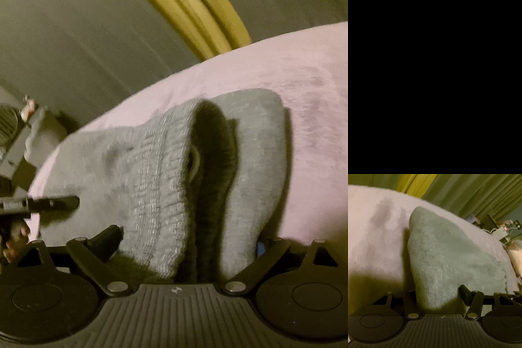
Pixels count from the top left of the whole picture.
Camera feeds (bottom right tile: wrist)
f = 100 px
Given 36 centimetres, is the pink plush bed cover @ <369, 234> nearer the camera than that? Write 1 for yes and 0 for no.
1

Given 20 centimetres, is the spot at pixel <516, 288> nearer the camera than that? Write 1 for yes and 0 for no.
0

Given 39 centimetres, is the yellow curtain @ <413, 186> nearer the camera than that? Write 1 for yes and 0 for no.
0

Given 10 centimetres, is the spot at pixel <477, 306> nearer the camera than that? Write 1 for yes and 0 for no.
1

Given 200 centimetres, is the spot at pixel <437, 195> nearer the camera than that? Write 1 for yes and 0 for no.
1

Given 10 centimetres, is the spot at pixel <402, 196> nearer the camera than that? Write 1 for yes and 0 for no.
0

